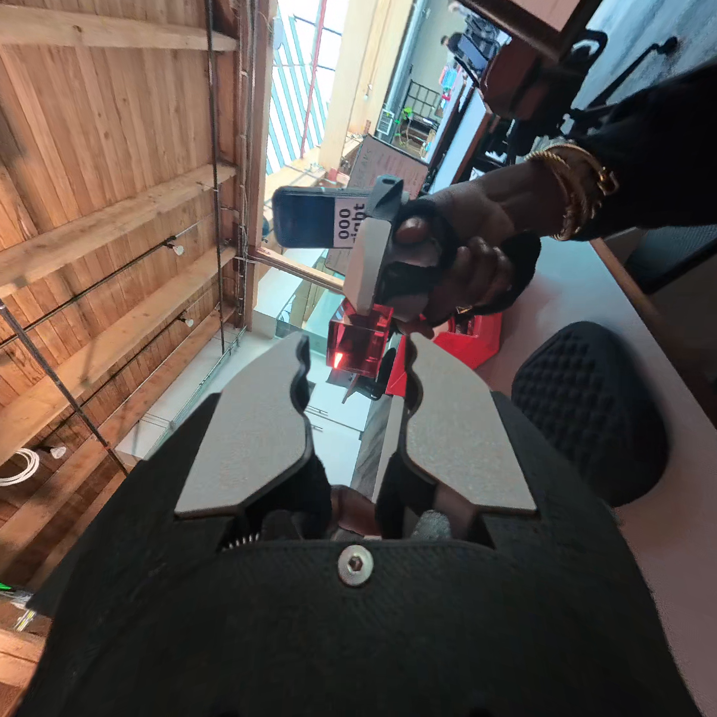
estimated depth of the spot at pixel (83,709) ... 36 millimeters
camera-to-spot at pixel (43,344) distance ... 2727 millimeters
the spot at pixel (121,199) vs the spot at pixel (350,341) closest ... The spot at pixel (350,341)
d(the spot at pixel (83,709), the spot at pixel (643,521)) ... 288 millimeters
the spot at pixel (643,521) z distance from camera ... 203 millimeters
